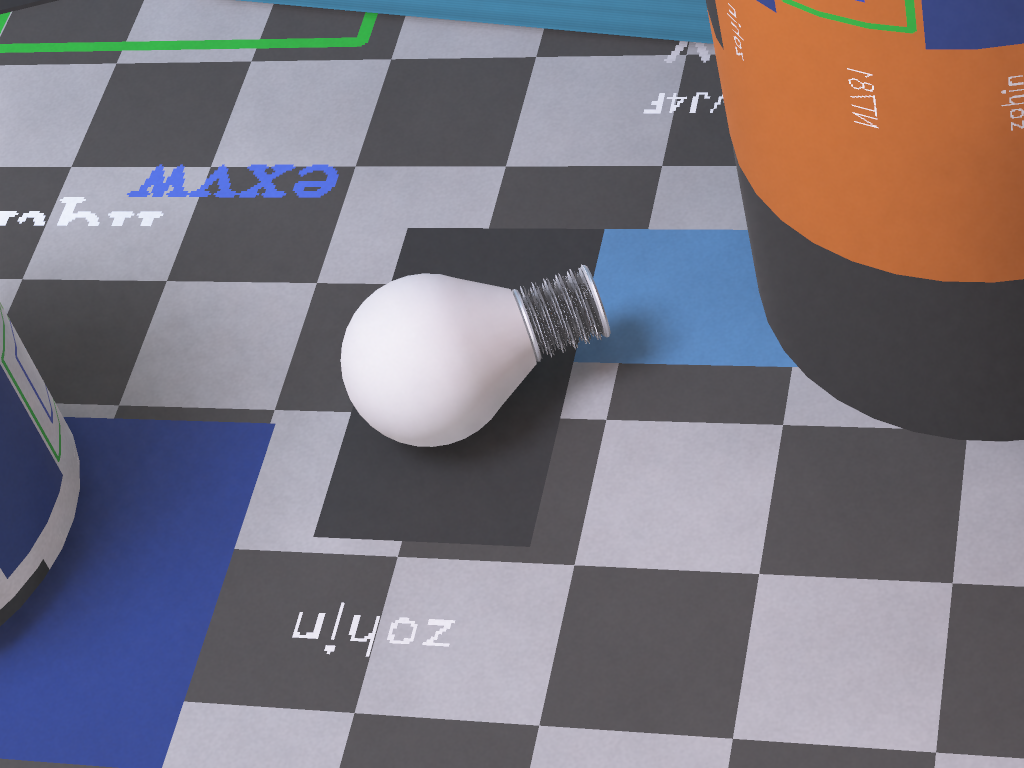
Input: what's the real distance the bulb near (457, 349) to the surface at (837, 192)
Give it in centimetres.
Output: Close to 7.3 cm.
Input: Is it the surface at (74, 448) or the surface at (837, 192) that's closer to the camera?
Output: The surface at (837, 192) is closer to the camera.
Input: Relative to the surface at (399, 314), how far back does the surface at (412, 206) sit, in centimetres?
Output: Estimated 6.0 cm.
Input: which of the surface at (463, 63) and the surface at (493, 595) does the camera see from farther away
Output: The surface at (463, 63) is the more distant one.
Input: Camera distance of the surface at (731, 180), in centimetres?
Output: The surface at (731, 180) sits about 44.2 cm away.
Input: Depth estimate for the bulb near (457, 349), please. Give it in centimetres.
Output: Maybe 39.4 cm.
